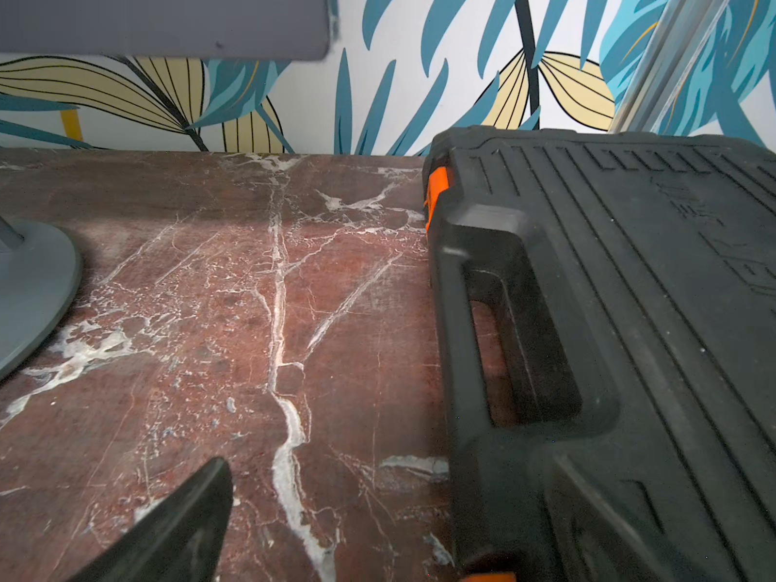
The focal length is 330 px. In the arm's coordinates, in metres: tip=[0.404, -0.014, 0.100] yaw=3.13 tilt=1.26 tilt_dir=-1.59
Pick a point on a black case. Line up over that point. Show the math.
Black case: at (661, 327)
Going straight down, the gripper lands at: (386, 539)
Error right in the picture ≈ 0.118 m
Error up in the picture ≈ 0.058 m
Picture right, in the arm's axes = (cos(yaw), sin(yaw)) = (cos(3.13), sin(3.13)) = (-1.000, 0.012)
Picture up, in the arm's axes = (-sin(yaw), cos(yaw)) = (-0.012, -1.000)
Move = error right × picture right + error up × picture up = 0.118 × (-1.000, 0.012) + 0.058 × (-0.012, -1.000) = (-0.119, -0.057) m
Goal = tip + move = (0.404, -0.014) + (-0.119, -0.057) = (0.285, -0.071) m
Distance to move = √((-0.119)² + (-0.057)²) = 0.132 m
Lined up to begin with (within 0.02 m)? 0.132 ≥ 0.02, so no
